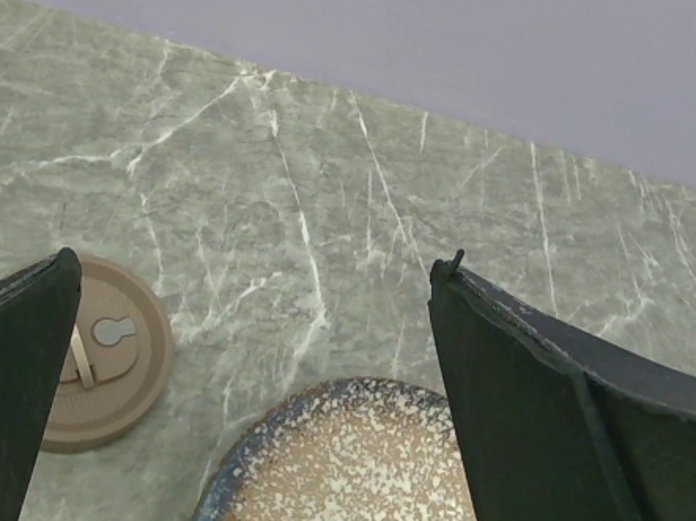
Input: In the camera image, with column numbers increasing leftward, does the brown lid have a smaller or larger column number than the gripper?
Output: larger
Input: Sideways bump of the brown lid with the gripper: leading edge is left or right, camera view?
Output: left
